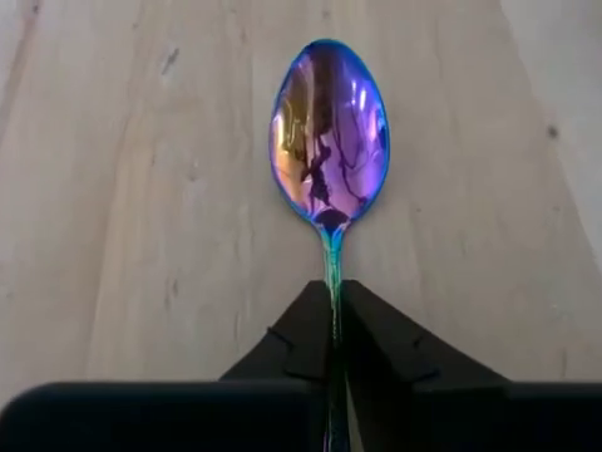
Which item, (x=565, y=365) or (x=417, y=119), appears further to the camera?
(x=417, y=119)

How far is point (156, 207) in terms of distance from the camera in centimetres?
12.5

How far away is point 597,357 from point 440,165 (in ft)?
0.214

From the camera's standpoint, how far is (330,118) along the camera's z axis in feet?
0.369

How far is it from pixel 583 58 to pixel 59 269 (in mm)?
179

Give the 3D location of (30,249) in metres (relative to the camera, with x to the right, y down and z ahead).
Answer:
(-0.083, 0.007, 0.122)

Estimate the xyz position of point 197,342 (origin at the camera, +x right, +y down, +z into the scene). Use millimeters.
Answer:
(-29, 32, 112)

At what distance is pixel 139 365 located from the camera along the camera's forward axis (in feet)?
0.363

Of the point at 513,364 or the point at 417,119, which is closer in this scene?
the point at 513,364

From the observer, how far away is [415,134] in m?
0.128

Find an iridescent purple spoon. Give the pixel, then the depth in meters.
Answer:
(327,132), 0.112 meters

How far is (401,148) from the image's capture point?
0.127 metres

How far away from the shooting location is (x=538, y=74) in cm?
13.2

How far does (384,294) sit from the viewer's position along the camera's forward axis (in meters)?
0.112

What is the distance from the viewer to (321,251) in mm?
118

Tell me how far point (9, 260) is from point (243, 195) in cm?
7.4

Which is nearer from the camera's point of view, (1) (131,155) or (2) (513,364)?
(2) (513,364)
